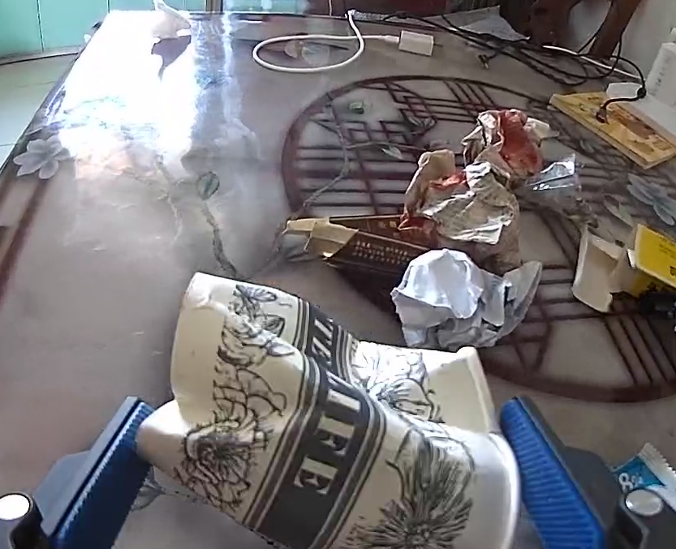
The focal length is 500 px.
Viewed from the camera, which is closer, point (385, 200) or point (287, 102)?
point (385, 200)

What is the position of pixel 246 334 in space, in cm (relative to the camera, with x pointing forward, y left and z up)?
(10.0, 1.9, -1.2)

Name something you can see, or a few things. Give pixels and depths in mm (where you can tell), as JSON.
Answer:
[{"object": "blue-white sachet", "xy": [666, 482]}, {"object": "glass-topped table", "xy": [139, 182]}, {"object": "brown box", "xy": [374, 247], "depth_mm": 273}, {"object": "crushed paper coffee cup", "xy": [333, 434], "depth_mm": 95}]

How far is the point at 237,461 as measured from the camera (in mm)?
92

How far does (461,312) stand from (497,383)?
59 millimetres

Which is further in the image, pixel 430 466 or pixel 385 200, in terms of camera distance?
pixel 385 200

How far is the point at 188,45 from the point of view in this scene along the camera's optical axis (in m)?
0.534

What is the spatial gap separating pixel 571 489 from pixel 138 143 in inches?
15.28

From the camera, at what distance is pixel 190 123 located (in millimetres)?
404

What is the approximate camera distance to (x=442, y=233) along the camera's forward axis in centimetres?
27.7

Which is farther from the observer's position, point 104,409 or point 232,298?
point 104,409

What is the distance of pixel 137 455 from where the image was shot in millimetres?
97

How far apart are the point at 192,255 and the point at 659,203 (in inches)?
17.39

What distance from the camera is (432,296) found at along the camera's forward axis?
22.7 centimetres

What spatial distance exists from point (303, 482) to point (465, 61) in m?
0.628

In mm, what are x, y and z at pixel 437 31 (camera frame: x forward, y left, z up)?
(682, -150, 367)

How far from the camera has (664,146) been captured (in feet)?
1.730

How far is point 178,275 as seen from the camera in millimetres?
283
